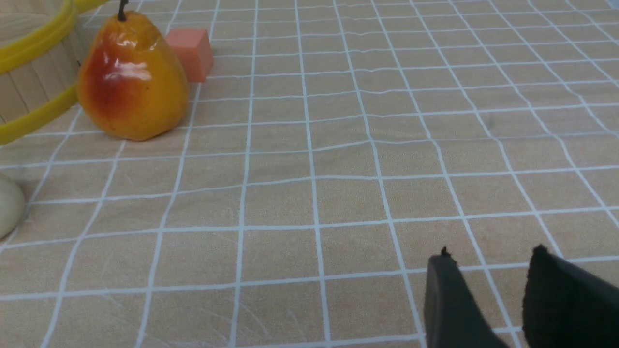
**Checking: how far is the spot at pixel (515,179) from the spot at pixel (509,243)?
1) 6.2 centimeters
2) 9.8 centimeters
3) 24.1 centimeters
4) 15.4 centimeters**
1)

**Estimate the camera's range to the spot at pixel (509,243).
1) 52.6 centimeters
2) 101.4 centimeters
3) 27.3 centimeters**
3)

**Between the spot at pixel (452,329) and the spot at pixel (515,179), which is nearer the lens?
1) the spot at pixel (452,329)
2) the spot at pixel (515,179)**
1)

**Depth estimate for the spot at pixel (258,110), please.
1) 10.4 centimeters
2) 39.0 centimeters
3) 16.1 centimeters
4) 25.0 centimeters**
2)

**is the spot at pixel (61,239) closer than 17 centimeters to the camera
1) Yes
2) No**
2)

